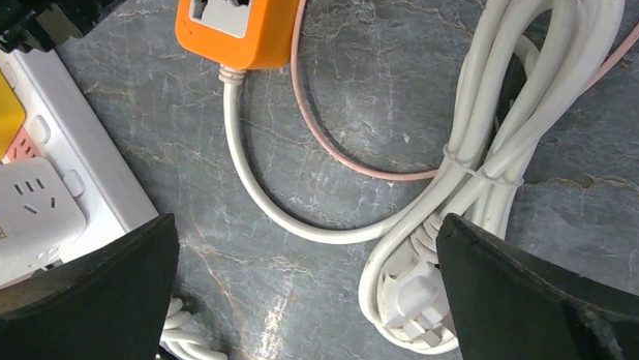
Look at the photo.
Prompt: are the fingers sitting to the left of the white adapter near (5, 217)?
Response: No.

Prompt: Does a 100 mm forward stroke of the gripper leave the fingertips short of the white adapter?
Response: No.

